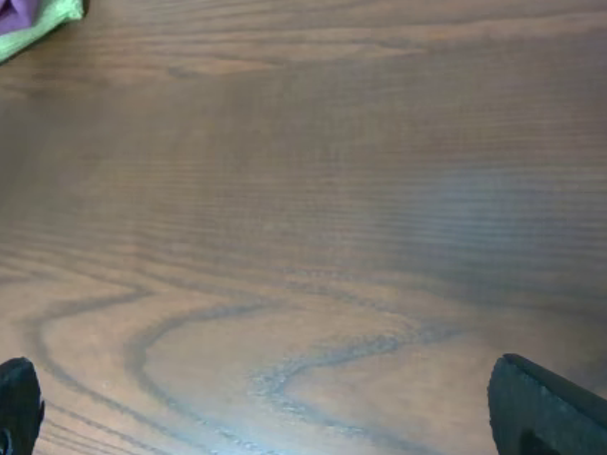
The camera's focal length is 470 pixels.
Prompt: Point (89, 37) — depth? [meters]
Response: 0.438 m

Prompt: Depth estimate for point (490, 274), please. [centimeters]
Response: 25.3 cm

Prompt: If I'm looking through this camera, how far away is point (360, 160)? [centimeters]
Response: 29.9 cm

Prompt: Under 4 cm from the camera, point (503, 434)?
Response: nope

